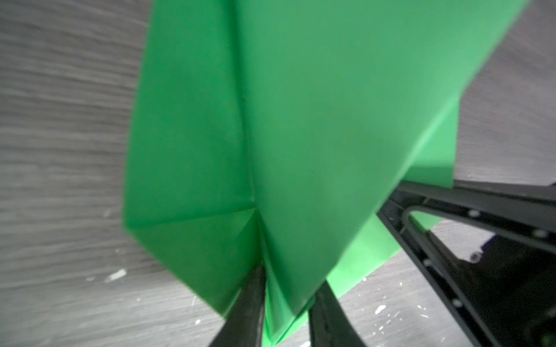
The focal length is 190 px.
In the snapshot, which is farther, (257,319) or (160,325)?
(160,325)

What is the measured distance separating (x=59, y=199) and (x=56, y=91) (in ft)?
0.108

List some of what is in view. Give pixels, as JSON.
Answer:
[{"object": "paper plane", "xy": [300, 135]}]

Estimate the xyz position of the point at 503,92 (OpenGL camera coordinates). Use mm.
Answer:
(156, 50, -138)

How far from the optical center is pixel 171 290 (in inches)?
3.57

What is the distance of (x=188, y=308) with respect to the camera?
0.097 meters

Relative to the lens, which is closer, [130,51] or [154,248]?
[130,51]

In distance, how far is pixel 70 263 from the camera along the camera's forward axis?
72 mm

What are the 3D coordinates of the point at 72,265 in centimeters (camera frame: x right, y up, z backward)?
(-8.0, -3.5, -7.3)

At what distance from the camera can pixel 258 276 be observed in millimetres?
82

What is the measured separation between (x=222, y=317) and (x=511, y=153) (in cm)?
26.0

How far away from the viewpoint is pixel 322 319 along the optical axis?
2.50 inches

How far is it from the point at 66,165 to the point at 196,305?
80 millimetres

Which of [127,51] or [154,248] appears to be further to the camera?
[154,248]

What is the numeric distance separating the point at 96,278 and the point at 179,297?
3.4 cm

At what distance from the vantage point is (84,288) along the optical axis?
0.251ft

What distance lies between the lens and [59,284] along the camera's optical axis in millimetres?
73

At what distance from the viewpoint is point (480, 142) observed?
0.148 meters
